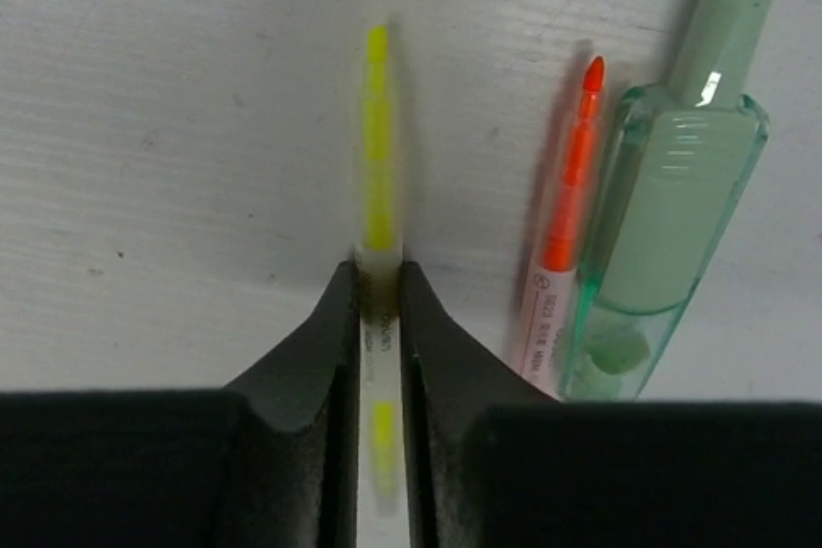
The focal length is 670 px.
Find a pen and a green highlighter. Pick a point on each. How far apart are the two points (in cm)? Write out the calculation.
Pen: at (551, 279), depth ≈ 14.2 cm
Green highlighter: at (690, 134), depth ≈ 11.8 cm
Offset across the image ≈ 3.5 cm
Depth offset = 14.2 - 11.8 = 2.4 cm
Total distance = sqrt(offset across the image^2 + depth offset^2) = sqrt(3.5^2 + 2.4^2) = 4.2 cm
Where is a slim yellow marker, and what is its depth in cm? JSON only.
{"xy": [381, 241], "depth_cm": 14.2}
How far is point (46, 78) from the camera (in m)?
0.124
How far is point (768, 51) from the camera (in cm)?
12.2
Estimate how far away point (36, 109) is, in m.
0.127
